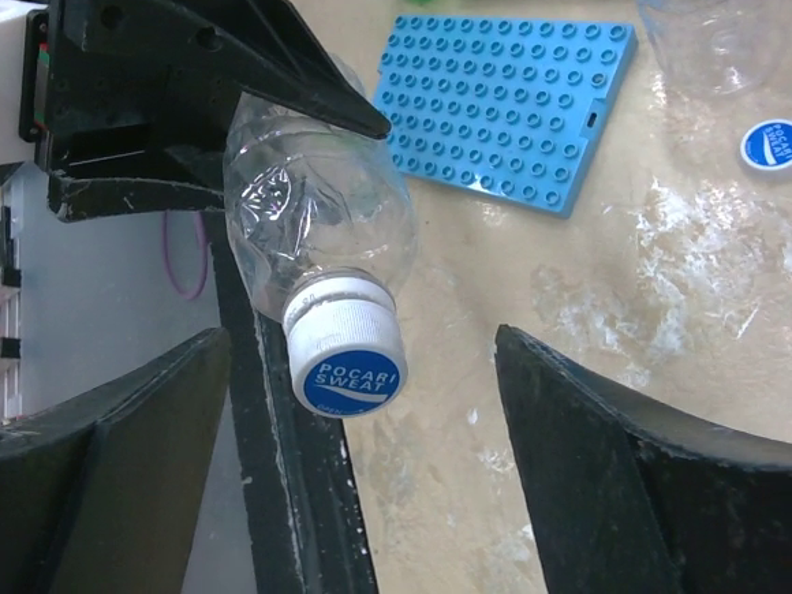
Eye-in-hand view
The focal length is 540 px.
If pixel rows were numbered from the bottom of the photo upward, which of the blue baseplate or the bottle @ x=320, y=215 would sit on a lower-numbered row?
=> the bottle
An arrow drawn on the photo from the blue baseplate to the bottle @ x=320, y=215 points which way horizontally, right or left?
=> left
A list sorted from nearest to farthest from the camera puts the blue baseplate before the bottle @ x=320, y=215. Is that order wrong or correct?
=> wrong
Suppose the picture is rotated 360 degrees. Which side of the gripper would the blue baseplate then be on, left or right?
=> right
Moving straight at a fixed speed, which of the bottle @ x=320, y=215 or the blue baseplate would take the camera fewer seconds to touch?
=> the bottle
